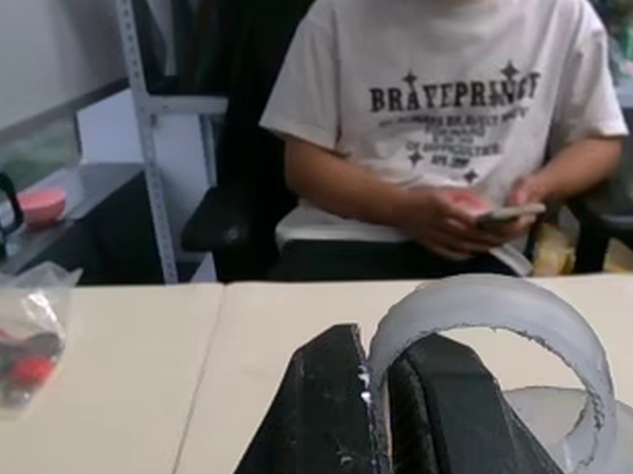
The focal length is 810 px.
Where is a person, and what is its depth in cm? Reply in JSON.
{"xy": [460, 66], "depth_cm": 116.5}
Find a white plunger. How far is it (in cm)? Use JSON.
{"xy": [503, 317], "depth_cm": 9.0}
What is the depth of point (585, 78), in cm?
119.8
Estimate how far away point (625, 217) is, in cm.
116.0
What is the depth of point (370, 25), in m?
1.163
